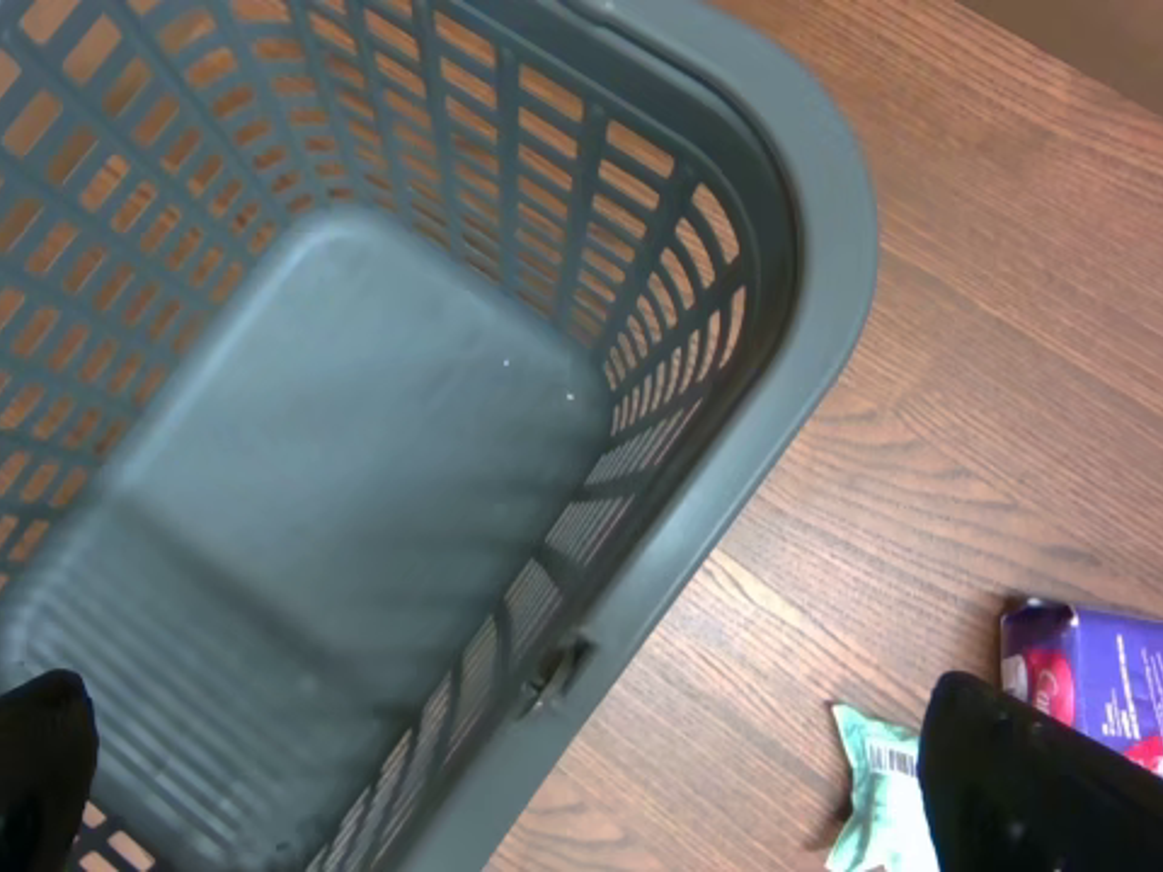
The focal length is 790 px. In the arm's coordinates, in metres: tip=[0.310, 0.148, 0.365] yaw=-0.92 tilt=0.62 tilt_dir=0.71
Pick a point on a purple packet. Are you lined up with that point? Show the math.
Purple packet: pixel (1149, 681)
Spot straight below the gripper: (518, 599)
Offset right in the image ≈ 0.309 m
Offset up in the image ≈ -0.037 m
Image right, in the arm's axes = (cos(yaw), sin(yaw)) = (cos(-0.92), sin(-0.92)) = (0.606, -0.796)
Image up, in the arm's axes = (-sin(yaw), cos(yaw)) = (0.796, 0.606)
Move = offset right × image right + offset up × image up = 0.309 × (0.606, -0.796) + (-0.037) × (0.796, 0.606) = (0.158, -0.268) m
New position = tip + move = (0.310, 0.148) + (0.158, -0.268) = (0.468, -0.120) m
Length of the move = √(0.158² + (-0.268)²) = 0.311 m
Lined up (within 0.02 m)? 0.311 ≥ 0.02, so no
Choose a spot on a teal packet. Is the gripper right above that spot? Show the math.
Teal packet: pixel (873, 836)
Spot straight below the gripper: (518, 599)
Offset right in the image ≈ 0.190 m
Offset up in the image ≈ -0.125 m
Image right, in the arm's axes = (cos(yaw), sin(yaw)) = (cos(-0.92), sin(-0.92)) = (0.606, -0.796)
Image up, in the arm's axes = (-sin(yaw), cos(yaw)) = (0.796, 0.606)
Move = offset right × image right + offset up × image up = 0.190 × (0.606, -0.796) + (-0.125) × (0.796, 0.606) = (0.016, -0.227) m
New position = tip + move = (0.310, 0.148) + (0.016, -0.227) = (0.326, -0.079) m
Length of the move = √(0.016² + (-0.227)²) = 0.228 m
Lined up (within 0.02 m)? 0.228 ≥ 0.02, so no
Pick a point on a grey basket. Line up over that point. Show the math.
Grey basket: pixel (291, 318)
Spot straight below the gripper: (518, 599)
Offset right in the image ≈ -0.136 m
Offset up in the image ≈ 0.165 m
Image right, in the arm's axes = (cos(yaw), sin(yaw)) = (cos(-0.92), sin(-0.92)) = (0.606, -0.796)
Image up, in the arm's axes = (-sin(yaw), cos(yaw)) = (0.796, 0.606)
Move = offset right × image right + offset up × image up = -0.136 × (0.606, -0.796) + 0.165 × (0.796, 0.606) = (0.049, 0.208) m
New position = tip + move = (0.310, 0.148) + (0.049, 0.208) = (0.359, 0.356) m
Length of the move = √(0.049² + 0.208²) = 0.214 m
Already lined up (within 0.02 m)? 0.214 ≥ 0.02, so no
